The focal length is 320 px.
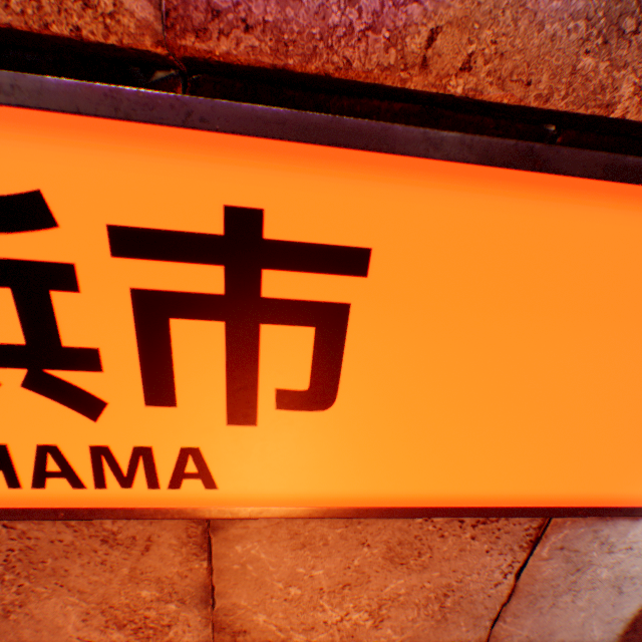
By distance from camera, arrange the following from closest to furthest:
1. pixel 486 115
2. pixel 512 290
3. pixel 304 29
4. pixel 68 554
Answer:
pixel 304 29 < pixel 486 115 < pixel 512 290 < pixel 68 554

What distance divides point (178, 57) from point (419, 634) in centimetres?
349

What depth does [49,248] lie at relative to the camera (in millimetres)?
989

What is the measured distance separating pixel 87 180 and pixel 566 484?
2360 millimetres

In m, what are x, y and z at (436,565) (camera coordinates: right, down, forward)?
(0.74, 1.56, 2.06)

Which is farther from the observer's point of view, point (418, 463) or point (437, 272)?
point (418, 463)

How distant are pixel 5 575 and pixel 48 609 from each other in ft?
1.19

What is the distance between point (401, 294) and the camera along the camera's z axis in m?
1.14

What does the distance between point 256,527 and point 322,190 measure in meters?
1.76

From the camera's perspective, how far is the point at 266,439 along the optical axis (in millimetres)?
1348

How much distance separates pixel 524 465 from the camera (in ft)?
5.03

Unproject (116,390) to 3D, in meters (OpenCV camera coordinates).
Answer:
(-0.76, 0.26, 1.20)

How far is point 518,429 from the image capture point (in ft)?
4.72

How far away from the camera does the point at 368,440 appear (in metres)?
1.39

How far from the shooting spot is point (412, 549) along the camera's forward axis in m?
1.97

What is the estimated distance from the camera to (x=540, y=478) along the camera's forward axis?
5.18ft

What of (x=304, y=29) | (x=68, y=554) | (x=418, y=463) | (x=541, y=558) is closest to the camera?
(x=304, y=29)

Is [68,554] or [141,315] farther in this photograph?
[68,554]

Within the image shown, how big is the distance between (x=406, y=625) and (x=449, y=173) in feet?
9.62

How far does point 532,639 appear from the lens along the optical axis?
2.51 m

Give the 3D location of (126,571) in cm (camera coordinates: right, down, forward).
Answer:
(-110, 142, 182)

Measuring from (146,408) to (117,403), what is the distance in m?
0.11
